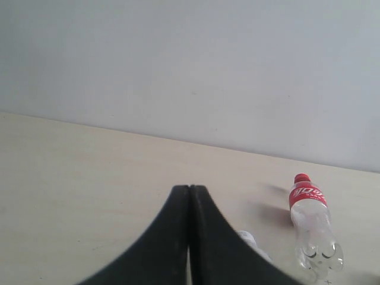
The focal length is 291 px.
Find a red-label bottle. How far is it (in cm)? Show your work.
Pixel: (312, 220)
Endpoints: (295, 231), (331, 220)
Size in the image = √((331 − 295)² + (231 − 220)²) = 38 px
Real size ≈ 5.1 cm
Distance = focal length × real size / size in the image = 291 × 5.1 / 38 = 39.1 cm
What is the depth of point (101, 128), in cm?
68.2
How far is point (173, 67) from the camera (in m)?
0.649
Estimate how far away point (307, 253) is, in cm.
38.7
